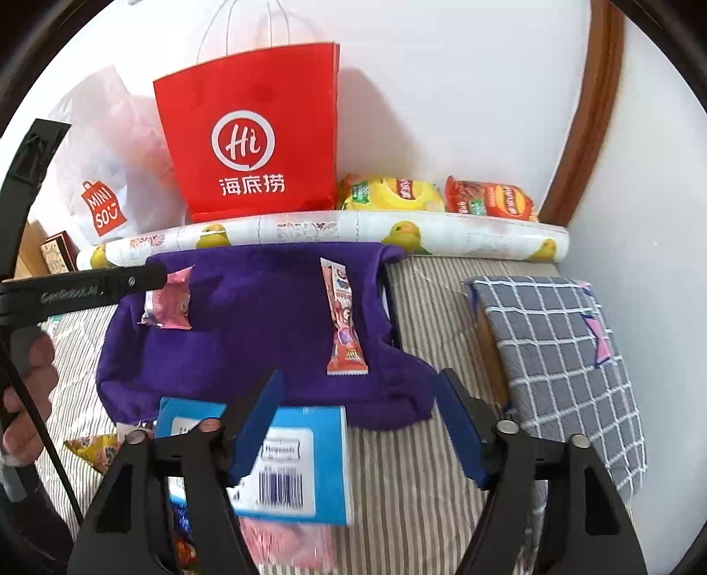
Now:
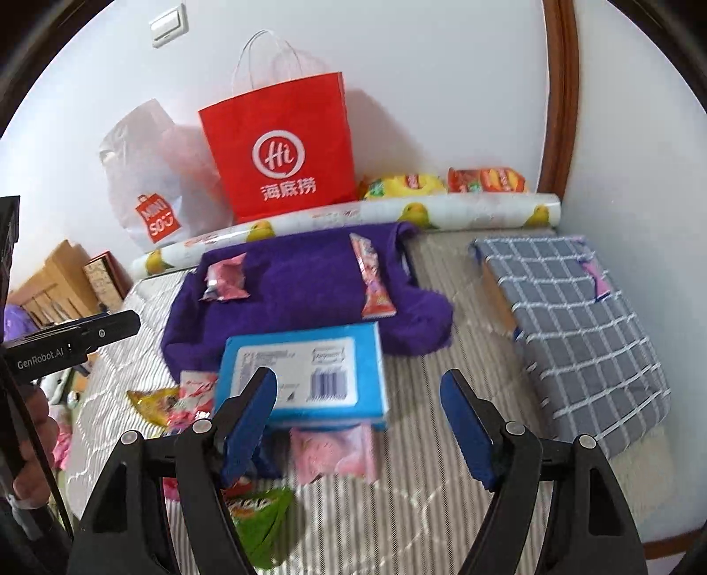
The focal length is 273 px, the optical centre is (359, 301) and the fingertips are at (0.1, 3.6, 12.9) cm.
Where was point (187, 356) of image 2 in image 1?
[124, 400]
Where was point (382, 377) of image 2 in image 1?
[346, 473]
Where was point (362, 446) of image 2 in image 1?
[321, 542]
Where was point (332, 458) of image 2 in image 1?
[288, 549]
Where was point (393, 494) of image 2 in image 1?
out of view
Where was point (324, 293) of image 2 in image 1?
[284, 332]
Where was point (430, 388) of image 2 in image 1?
[401, 472]
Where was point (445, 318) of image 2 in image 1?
[427, 392]
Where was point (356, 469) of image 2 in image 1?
[313, 564]
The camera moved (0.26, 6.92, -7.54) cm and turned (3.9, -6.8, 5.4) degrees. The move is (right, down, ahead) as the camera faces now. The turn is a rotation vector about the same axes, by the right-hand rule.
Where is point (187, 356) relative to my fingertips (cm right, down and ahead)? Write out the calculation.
Same point in image 1: (124, 400)
Lens distortion: too large to triangulate
Estimated depth: about 27.9 cm
Right of the camera: about -20.9 cm
Down from the camera: about 6.7 cm
Offset = (right, down, depth) - fingertips = (-20.9, 6.7, 27.9) - (0.1, 3.6, 12.9) = (-21.0, 3.1, 15.0) cm
Between the fingers? no
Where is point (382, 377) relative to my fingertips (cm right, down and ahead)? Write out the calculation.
Same point in image 1: (346, 473)
Lens distortion: too large to triangulate
Estimated depth: about 21.6 cm
Right of the camera: about 1.8 cm
Down from the camera: about 6.3 cm
Offset = (right, down, depth) - fingertips = (1.8, 6.3, 21.6) - (0.1, 3.6, 12.9) = (1.7, 2.7, 8.7) cm
Between the fingers? no
